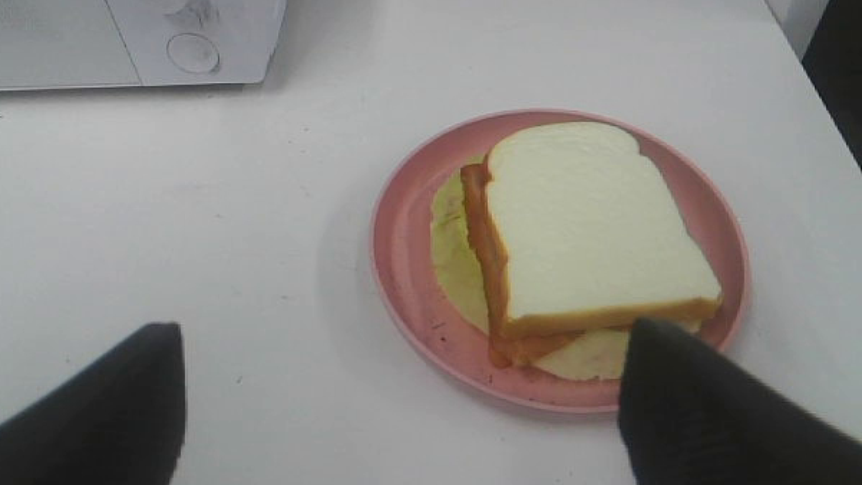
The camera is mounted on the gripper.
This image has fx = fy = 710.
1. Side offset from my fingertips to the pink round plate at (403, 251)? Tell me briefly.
For the pink round plate at (403, 251): 0.7 centimeters right.
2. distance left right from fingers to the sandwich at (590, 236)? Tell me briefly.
For the sandwich at (590, 236): 10.4 centimeters right.
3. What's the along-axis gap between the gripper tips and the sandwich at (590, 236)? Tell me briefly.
Around 24.2 centimeters to go.
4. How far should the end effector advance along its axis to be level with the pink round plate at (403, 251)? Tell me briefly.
The pink round plate at (403, 251): 28.6 centimeters.
